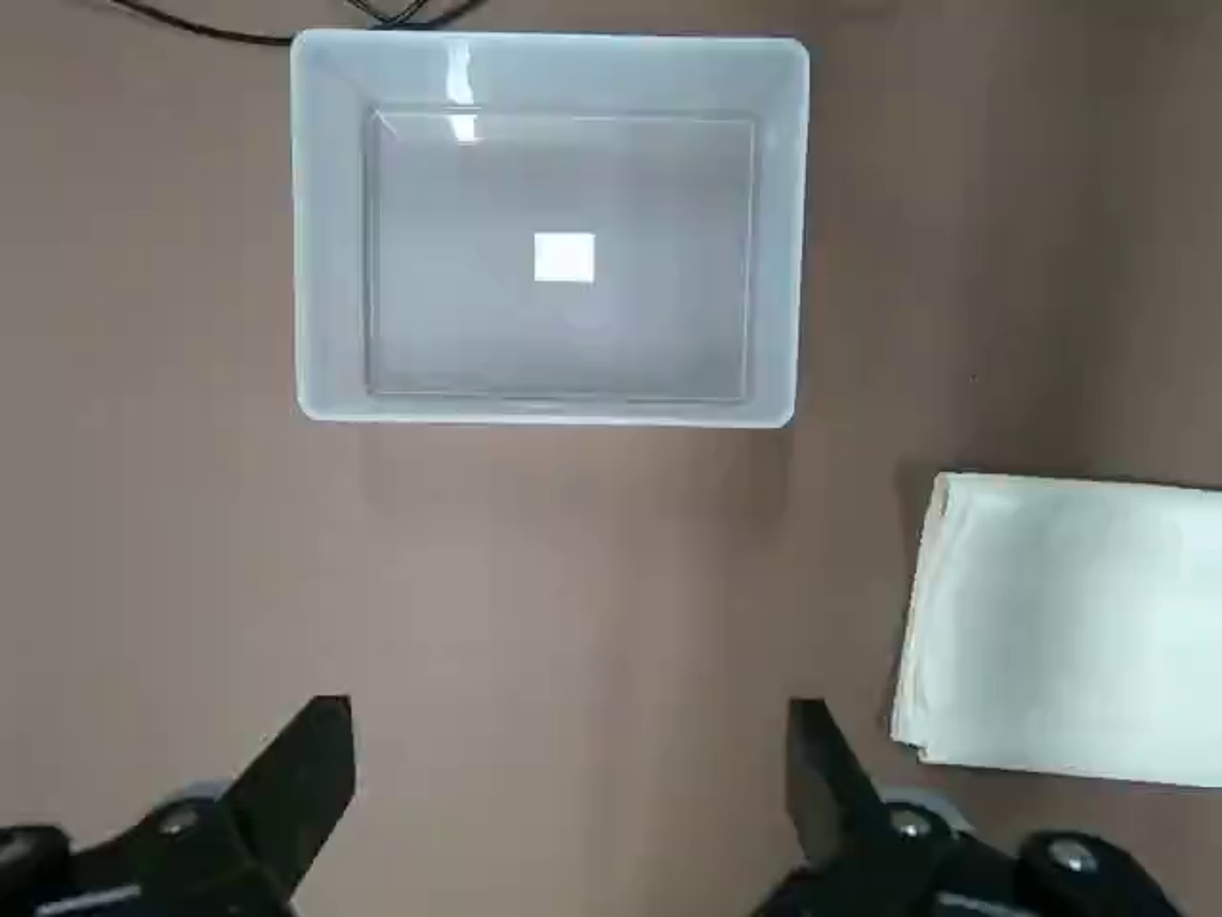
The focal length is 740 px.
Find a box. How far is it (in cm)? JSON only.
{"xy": [550, 228], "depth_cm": 56.5}
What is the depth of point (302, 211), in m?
0.478
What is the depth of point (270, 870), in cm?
10.9
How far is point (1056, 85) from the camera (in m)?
0.550
